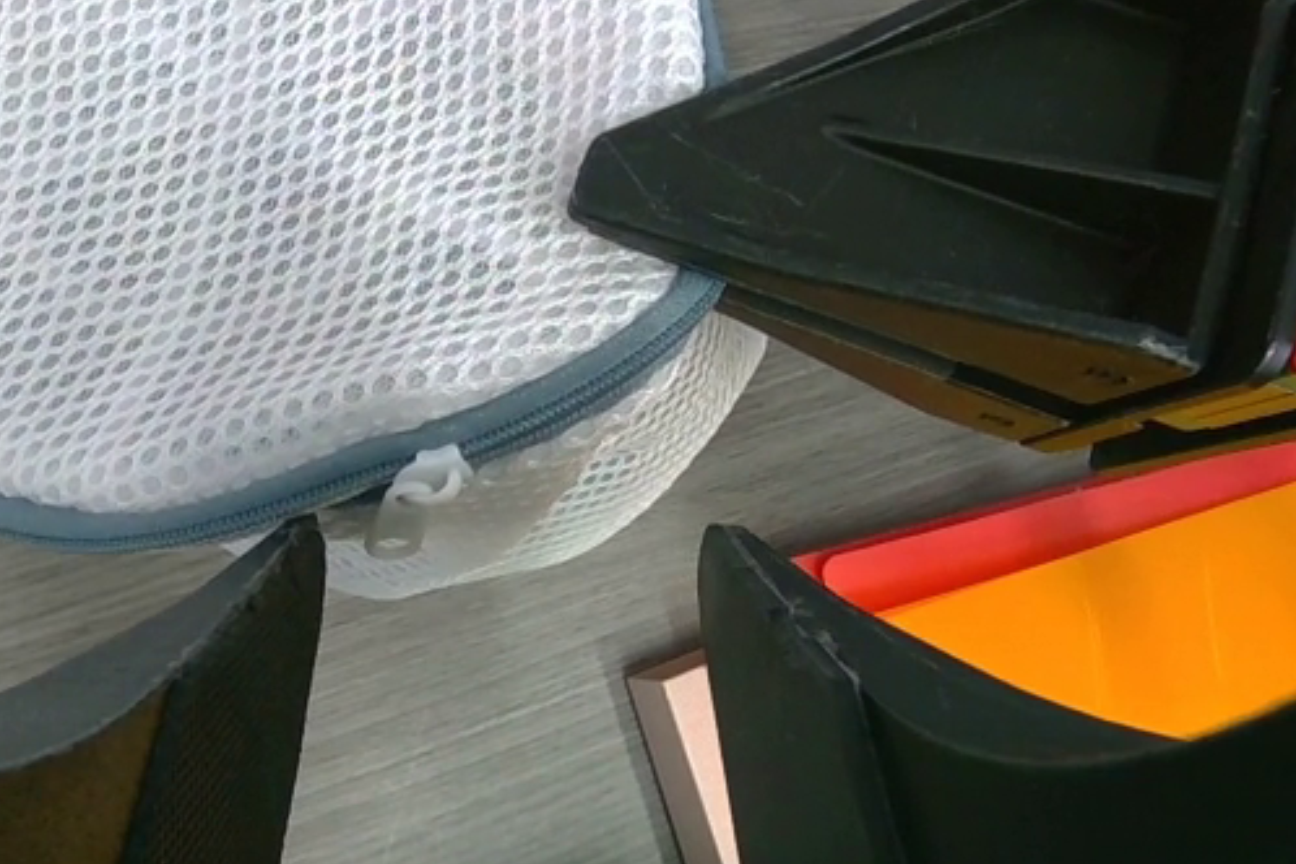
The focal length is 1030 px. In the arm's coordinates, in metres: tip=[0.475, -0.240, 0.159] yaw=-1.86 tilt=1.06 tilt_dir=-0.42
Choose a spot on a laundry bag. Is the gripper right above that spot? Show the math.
Laundry bag: pixel (180, 102)
Going straight down, the gripper lands at: (520, 539)
Gap right in the picture ≈ -0.051 m
Gap up in the picture ≈ 0.061 m
Picture right, in the arm's axes = (cos(yaw), sin(yaw)) = (cos(-1.86), sin(-1.86)) = (-0.285, -0.958)
Picture up, in the arm's axes = (-sin(yaw), cos(yaw)) = (0.958, -0.285)
Move = gap right * picture right + gap up * picture up = -0.051 * (-0.285, -0.958) + 0.061 * (0.958, -0.285) = (0.073, 0.031) m
Goal = tip + move = (0.475, -0.240) + (0.073, 0.031) = (0.548, -0.209) m
Distance to move = sqrt(0.073^2 + 0.031^2) = 0.079 m
Lined up (within 0.02 m)? 0.079 >= 0.02, so no
